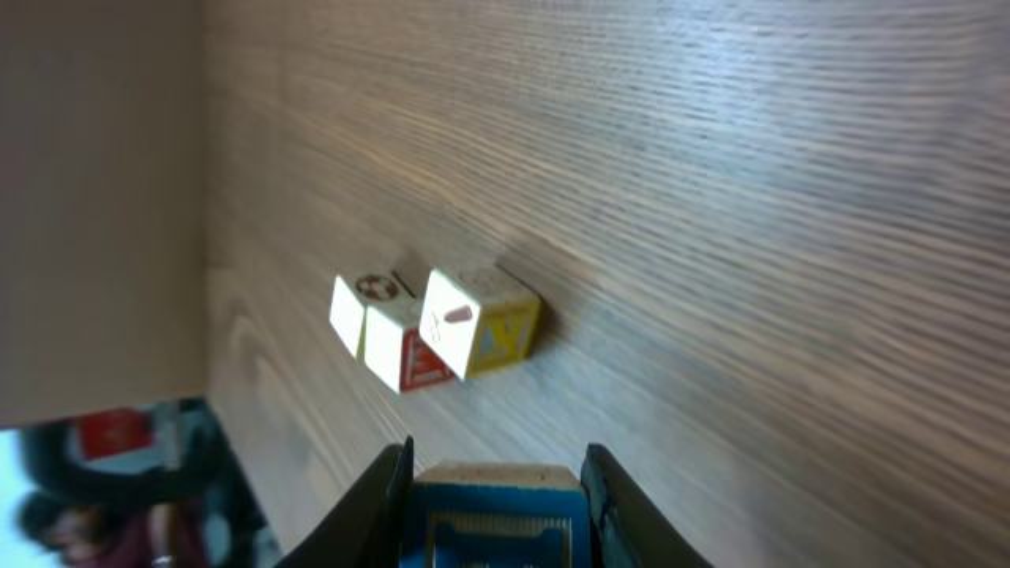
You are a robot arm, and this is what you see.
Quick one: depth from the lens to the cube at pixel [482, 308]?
0.169 m
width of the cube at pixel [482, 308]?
0.042 m
